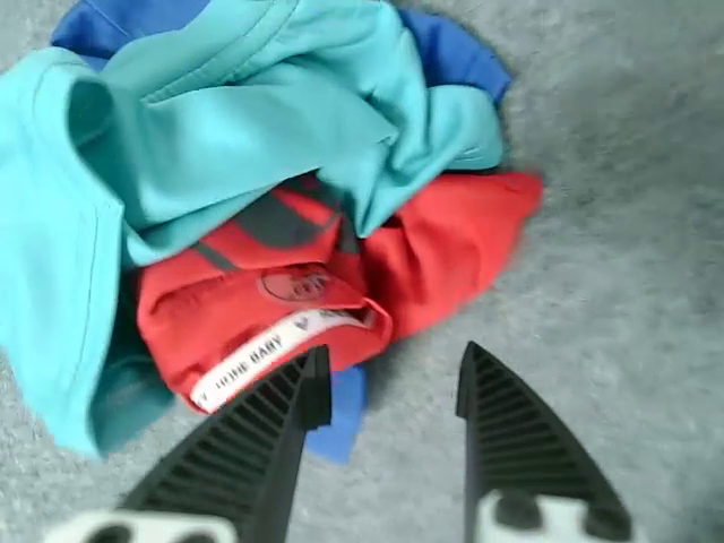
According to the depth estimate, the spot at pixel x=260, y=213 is 18 cm from the camera.
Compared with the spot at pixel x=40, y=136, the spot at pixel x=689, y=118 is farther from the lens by 7 cm.
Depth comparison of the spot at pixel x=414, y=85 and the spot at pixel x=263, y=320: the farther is the spot at pixel x=414, y=85.
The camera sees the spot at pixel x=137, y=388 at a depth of 18 cm.
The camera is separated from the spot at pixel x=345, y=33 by 21 cm.
